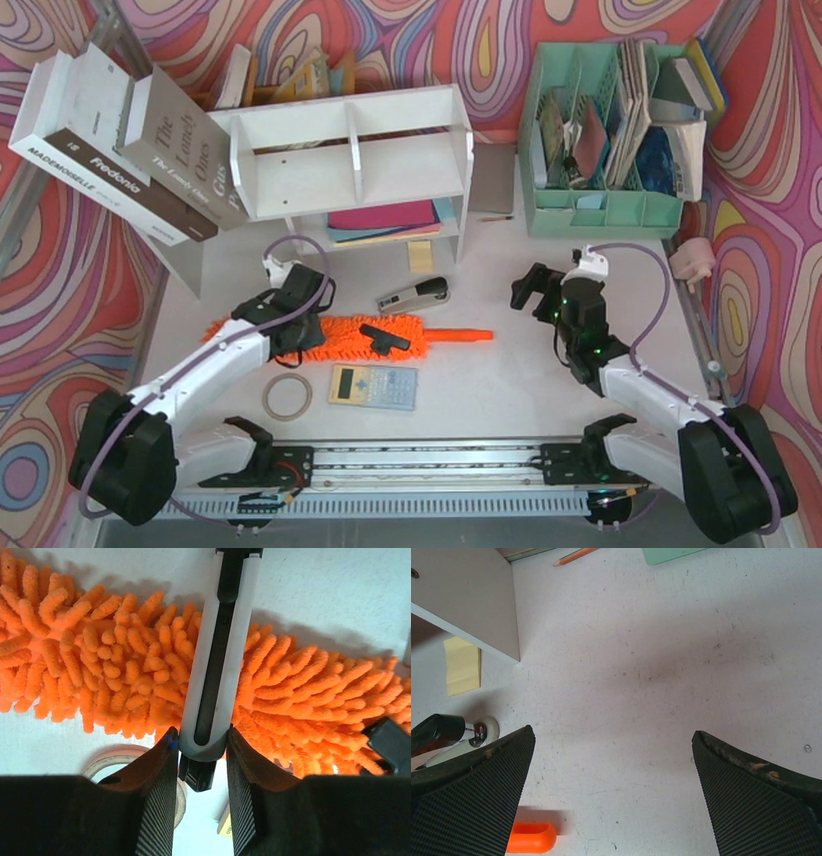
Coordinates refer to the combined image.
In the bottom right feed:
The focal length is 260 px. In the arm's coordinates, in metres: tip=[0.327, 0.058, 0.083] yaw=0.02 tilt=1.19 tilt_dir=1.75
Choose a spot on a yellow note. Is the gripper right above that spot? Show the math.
Yellow note: pixel (463, 664)
Where the gripper would land: (645, 748)
Gap right in the picture ~ -0.230 m
Gap up in the picture ~ 0.111 m
Picture right, in the arm's axes = (cos(yaw), sin(yaw)) = (cos(0.02), sin(0.02)) = (1.000, 0.020)
Picture up, in the arm's axes = (-sin(yaw), cos(yaw)) = (-0.020, 1.000)
Move = gap right * picture right + gap up * picture up = -0.230 * (1.000, 0.020) + 0.111 * (-0.020, 1.000) = (-0.232, 0.106) m
New position = tip + move = (0.327, 0.058) + (-0.232, 0.106) = (0.095, 0.164) m
Length of the move = sqrt((-0.232)**2 + 0.106**2) = 0.255 m
Lined up (within 0.02 m)? 0.255 >= 0.02, so no
